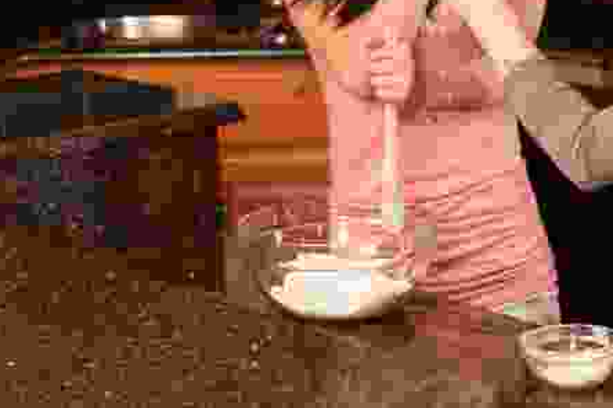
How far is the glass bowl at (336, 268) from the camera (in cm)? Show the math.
Edges: (238, 226), (411, 276)
Actual size ~ 21.4 cm
Size in pixels = sqrt((411 - 238)**2 + (276 - 226)**2) = 180 px
Focal length ~ 2210 px
Depth = focal length * actual size / size in pixels = 2210 * 21.4 / 180 = 262.7 cm
